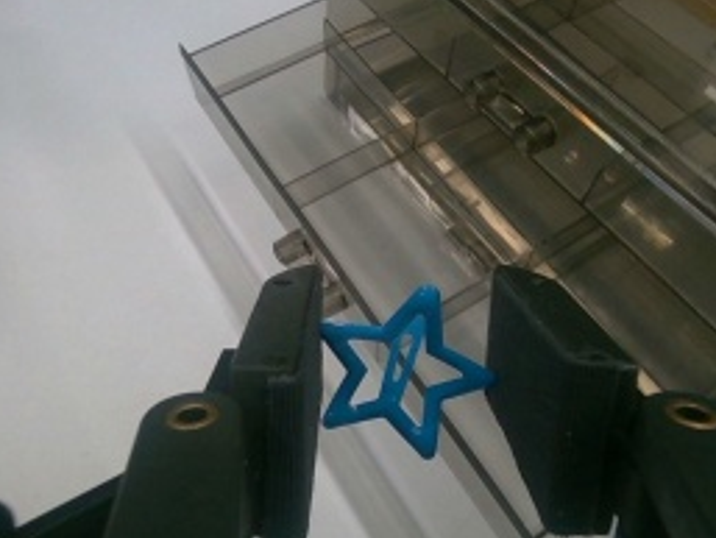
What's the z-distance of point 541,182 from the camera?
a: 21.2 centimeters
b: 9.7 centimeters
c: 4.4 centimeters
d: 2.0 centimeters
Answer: a
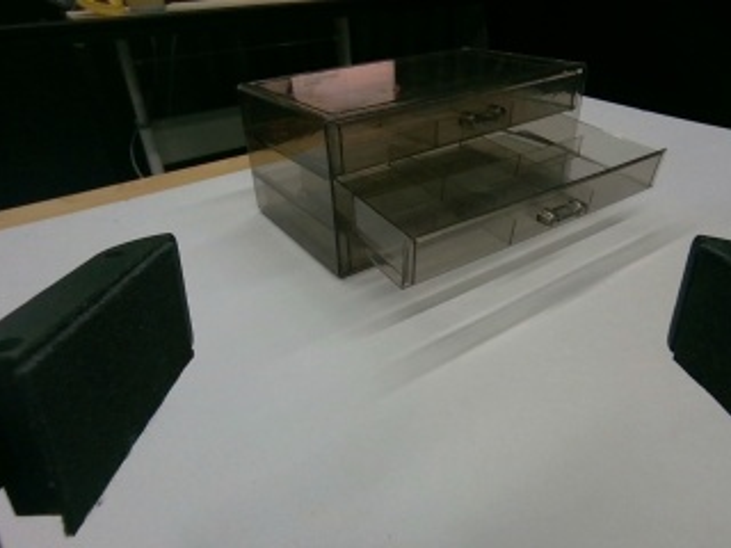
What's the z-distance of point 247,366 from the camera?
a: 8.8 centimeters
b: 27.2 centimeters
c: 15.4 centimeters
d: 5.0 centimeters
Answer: b
